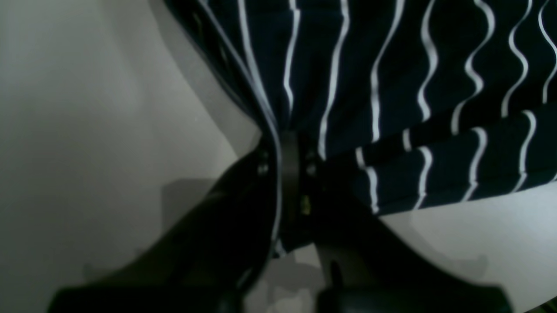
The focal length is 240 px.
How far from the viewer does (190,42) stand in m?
0.121

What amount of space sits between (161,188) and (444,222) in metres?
0.184

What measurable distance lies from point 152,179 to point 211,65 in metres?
0.072

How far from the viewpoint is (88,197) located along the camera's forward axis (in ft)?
0.461

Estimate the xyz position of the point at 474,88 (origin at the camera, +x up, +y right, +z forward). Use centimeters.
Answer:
(4.1, 11.0, 13.4)

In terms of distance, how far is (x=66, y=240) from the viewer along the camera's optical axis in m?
0.147

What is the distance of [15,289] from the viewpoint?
156 millimetres

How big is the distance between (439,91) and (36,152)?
0.772 feet

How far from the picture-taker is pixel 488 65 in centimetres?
13.1

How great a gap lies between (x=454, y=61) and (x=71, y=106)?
21.5cm

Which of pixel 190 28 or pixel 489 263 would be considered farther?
pixel 489 263

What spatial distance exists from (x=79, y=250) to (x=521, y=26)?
0.291m

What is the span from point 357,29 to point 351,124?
0.048 metres

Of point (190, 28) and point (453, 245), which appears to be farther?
point (453, 245)

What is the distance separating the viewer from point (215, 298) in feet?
0.137

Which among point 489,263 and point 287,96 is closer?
point 287,96

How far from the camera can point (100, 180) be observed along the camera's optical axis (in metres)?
0.138

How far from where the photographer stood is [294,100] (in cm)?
11.9

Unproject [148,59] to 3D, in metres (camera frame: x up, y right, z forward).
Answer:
(0.052, -0.071, 0.124)

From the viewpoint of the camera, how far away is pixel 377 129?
5.13 inches

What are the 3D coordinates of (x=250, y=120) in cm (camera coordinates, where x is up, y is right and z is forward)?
(2.1, -1.8, 12.7)
